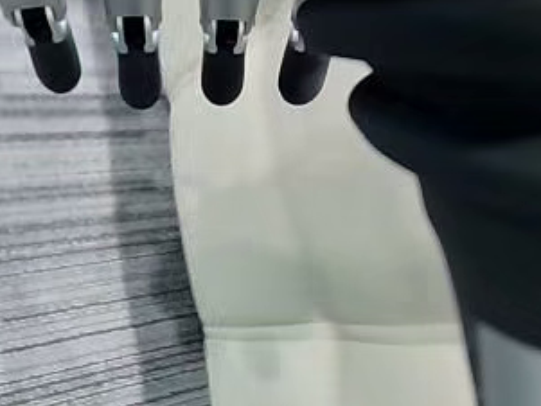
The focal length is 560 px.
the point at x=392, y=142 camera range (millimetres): 72
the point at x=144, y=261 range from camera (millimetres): 517
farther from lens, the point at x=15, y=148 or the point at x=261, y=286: point at x=15, y=148
